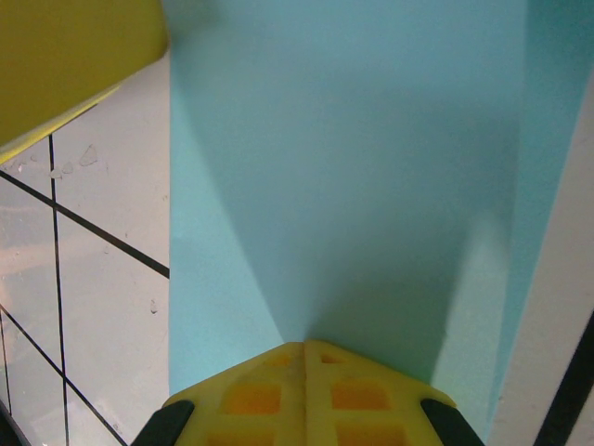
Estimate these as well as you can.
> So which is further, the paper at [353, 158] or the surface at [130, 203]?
The surface at [130, 203] lies farther out.
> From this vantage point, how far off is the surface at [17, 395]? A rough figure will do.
27 centimetres or so.
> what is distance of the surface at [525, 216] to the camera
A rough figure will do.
Its depth is about 6 centimetres.
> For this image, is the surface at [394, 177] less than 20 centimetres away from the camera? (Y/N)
Y
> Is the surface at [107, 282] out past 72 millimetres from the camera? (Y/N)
Y
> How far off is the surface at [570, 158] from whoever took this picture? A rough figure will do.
Its depth is about 6 centimetres.
